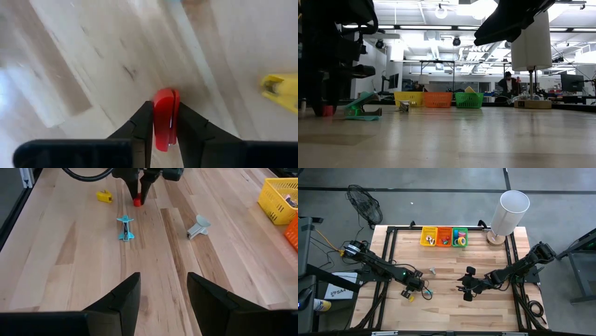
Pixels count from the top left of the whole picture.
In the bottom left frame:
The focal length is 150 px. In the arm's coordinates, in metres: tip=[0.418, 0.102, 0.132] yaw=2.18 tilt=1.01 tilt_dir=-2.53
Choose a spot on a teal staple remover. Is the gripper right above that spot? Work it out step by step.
Teal staple remover: at (124, 228)
Where the gripper would land: (160, 322)
Error right in the picture ≈ -0.070 m
Error up in the picture ≈ 0.174 m
Picture right, in the arm's axes = (cos(yaw), sin(yaw)) = (cos(2.18), sin(2.18)) = (-0.572, 0.820)
Picture up, in the arm's axes = (-sin(yaw), cos(yaw)) = (-0.820, -0.572)
Move = error right × picture right + error up × picture up = -0.070 × (-0.572, 0.820) + 0.174 × (-0.820, -0.572) = (-0.103, -0.157) m
Goal = tip + move = (0.418, 0.102) + (-0.103, -0.157) = (0.315, -0.055) m
Distance to move = √((-0.103)² + (-0.157)²) = 0.188 m
Lined up (within 0.02 m)? 0.188 ≥ 0.02, so no
